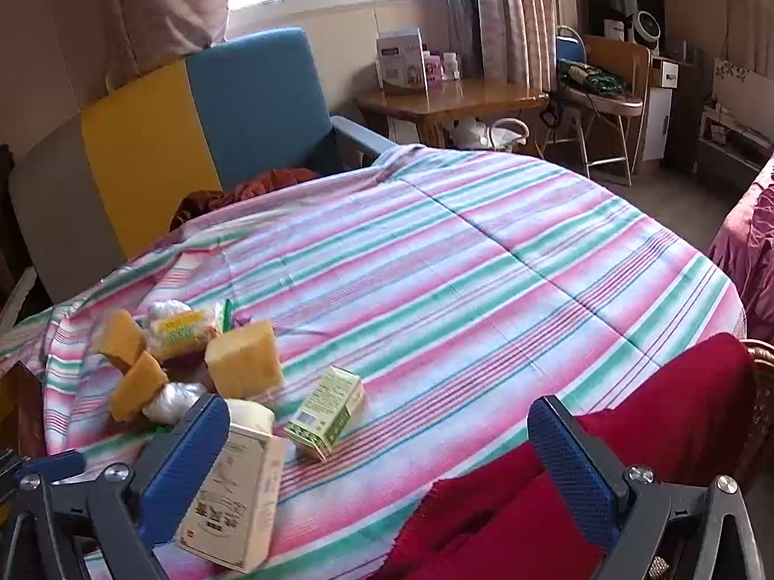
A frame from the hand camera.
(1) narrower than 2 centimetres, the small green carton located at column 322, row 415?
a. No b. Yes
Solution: a. No
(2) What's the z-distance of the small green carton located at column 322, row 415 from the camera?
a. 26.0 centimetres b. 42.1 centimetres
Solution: a. 26.0 centimetres
